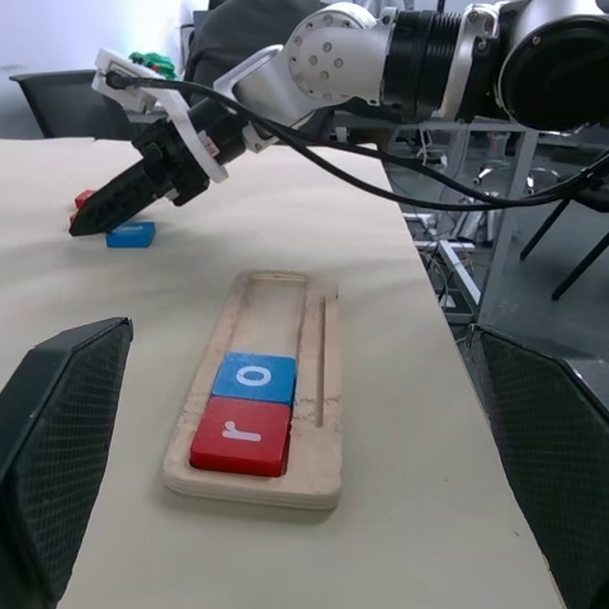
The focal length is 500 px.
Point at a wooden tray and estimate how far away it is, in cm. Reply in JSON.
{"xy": [278, 314], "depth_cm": 26.9}
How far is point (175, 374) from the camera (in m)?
0.23
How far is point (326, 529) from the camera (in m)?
0.16
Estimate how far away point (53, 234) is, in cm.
39.3
